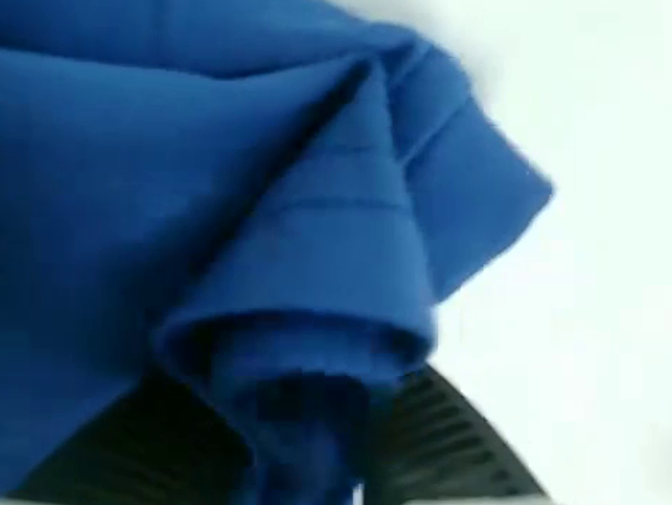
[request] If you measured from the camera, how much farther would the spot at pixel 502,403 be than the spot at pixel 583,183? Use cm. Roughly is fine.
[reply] 3 cm
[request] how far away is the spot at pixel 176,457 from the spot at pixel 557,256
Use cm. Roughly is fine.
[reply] 7 cm
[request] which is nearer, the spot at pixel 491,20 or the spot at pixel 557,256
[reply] the spot at pixel 491,20
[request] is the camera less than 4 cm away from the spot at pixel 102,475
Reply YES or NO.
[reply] NO
